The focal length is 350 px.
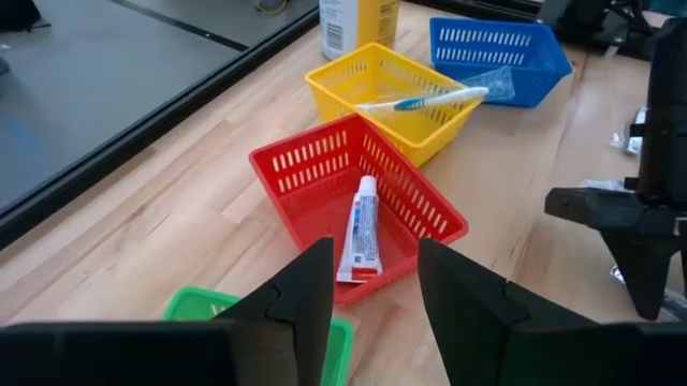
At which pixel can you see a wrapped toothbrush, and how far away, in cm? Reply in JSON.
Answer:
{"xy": [423, 102], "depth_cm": 35.2}

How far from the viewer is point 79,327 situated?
3.6 cm

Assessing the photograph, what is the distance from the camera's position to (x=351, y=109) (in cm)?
32.5

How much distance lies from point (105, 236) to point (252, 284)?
0.14m

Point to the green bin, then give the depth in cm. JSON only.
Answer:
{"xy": [199, 311], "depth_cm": 21.4}

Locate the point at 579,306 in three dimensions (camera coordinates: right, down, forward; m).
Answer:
(0.181, 0.085, 0.267)

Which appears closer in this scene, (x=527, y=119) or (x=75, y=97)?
(x=527, y=119)

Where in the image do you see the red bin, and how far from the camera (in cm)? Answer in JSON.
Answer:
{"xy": [354, 198], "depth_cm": 30.4}

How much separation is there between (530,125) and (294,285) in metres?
0.41

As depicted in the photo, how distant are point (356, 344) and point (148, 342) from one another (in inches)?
9.19

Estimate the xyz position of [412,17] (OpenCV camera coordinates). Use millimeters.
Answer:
(111, -298, 577)

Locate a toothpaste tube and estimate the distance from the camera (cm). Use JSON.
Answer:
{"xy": [363, 232], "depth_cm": 28.5}

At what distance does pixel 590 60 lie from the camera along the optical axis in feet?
1.63

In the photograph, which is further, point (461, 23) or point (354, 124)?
point (461, 23)

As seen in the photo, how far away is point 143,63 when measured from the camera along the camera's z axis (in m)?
2.03

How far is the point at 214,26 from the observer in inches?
91.86

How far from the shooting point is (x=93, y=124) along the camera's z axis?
168.6 cm

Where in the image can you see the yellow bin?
(392, 91)

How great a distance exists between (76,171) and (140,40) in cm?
236.0

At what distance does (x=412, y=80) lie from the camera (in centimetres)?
39.0

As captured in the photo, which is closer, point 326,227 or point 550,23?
point 326,227

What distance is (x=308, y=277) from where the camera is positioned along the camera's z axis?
79 mm
